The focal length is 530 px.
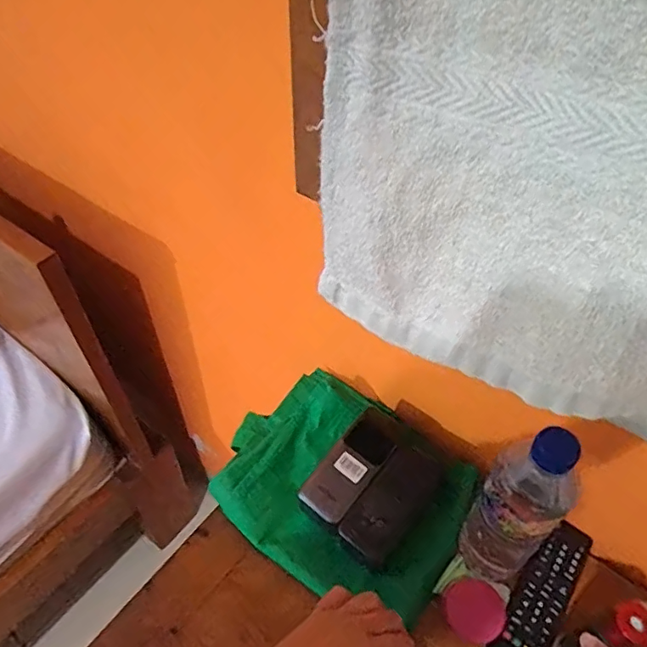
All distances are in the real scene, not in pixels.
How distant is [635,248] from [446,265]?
0.240 ft

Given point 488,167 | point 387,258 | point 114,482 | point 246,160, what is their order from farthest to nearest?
1. point 114,482
2. point 246,160
3. point 387,258
4. point 488,167

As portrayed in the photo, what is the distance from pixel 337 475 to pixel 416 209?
15.61 inches

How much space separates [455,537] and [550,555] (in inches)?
3.80

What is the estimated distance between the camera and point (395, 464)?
0.55m

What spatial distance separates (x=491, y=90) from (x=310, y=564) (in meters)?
0.50

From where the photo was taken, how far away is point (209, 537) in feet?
1.80

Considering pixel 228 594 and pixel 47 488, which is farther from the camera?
pixel 47 488

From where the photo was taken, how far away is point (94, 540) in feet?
3.34

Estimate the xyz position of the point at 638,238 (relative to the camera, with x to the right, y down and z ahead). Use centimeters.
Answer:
(9.9, -2.7, 16.6)

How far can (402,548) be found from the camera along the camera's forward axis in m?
0.53

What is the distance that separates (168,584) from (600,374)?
0.48m

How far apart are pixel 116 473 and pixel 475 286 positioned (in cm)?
101.3

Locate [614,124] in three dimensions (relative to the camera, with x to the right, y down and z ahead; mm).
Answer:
(86, -59, 156)

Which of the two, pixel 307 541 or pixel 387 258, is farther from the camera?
pixel 307 541

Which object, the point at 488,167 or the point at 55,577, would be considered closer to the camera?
the point at 488,167

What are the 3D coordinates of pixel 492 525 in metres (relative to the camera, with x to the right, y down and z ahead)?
(0.143, 0.171, 0.447)

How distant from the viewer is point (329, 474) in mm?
553

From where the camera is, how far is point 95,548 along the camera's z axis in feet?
3.38

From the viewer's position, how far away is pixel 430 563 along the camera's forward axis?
53.0 cm

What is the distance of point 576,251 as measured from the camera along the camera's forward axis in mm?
184

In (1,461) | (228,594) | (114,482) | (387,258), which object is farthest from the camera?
(114,482)

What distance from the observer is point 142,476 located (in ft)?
3.52
